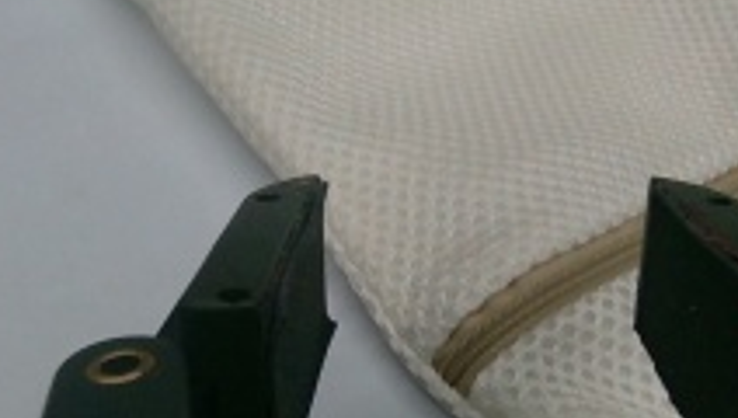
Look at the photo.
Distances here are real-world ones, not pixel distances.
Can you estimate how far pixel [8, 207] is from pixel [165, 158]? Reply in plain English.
38mm
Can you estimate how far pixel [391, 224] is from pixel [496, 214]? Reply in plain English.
23mm
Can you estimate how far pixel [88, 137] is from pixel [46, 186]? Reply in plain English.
18mm
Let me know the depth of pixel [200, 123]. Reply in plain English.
202mm, roughly.
